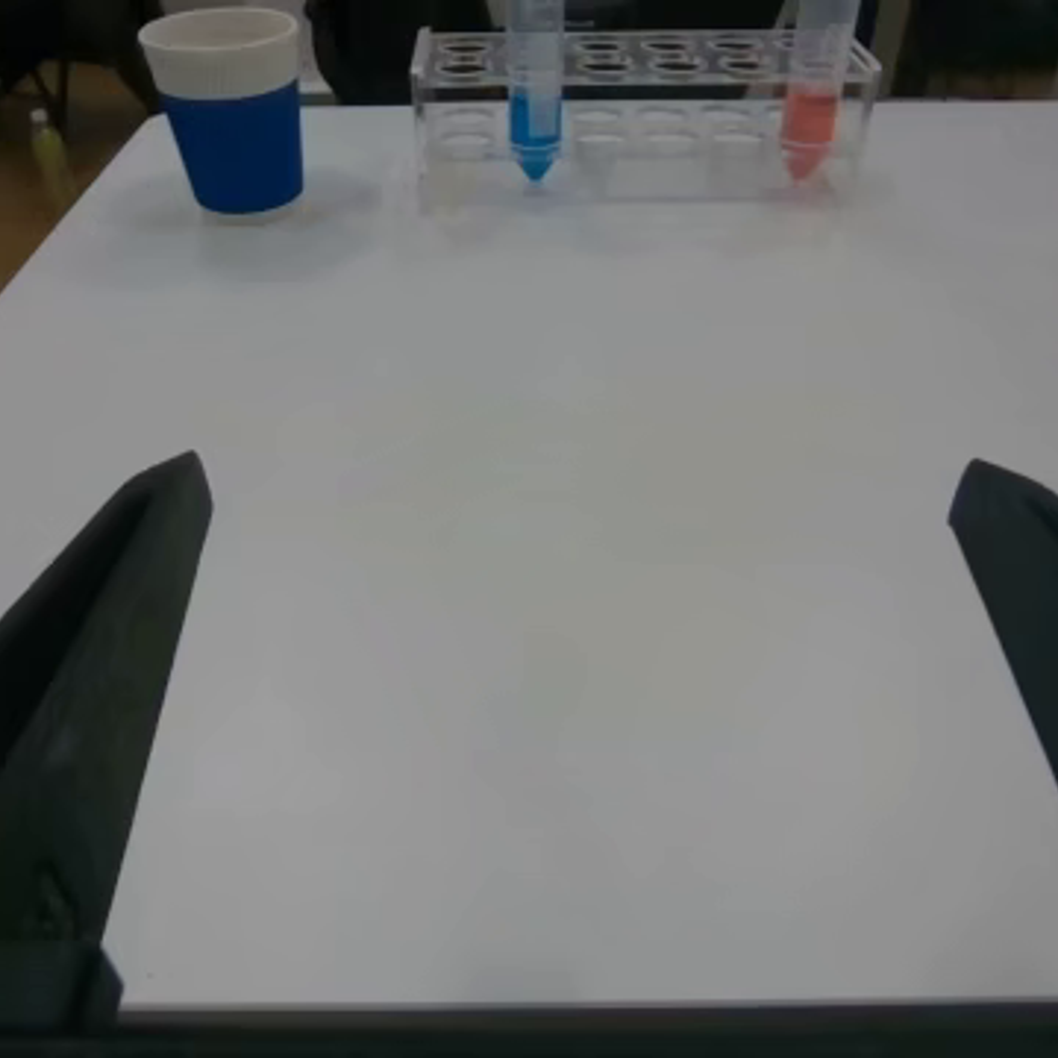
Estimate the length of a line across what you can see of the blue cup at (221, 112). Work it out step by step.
Actual size ≈ 6.3 cm
Endpoints: (167, 114), (297, 111)
Size in the image = √((297 − 167)² + (114 − 111)²) = 130 px
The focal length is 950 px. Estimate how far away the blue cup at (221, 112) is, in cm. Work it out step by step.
Distance = focal length × actual size ÷ size in the image = 950 × 6.3 ÷ 130 = 46.0 cm
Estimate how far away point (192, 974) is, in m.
0.22
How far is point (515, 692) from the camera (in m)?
0.28
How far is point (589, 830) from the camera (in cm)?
24.5
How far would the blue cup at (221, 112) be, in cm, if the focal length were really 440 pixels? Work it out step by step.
Distance = focal length × actual size ÷ size in the image = 440 × 6.3 ÷ 130 = 21.3 cm
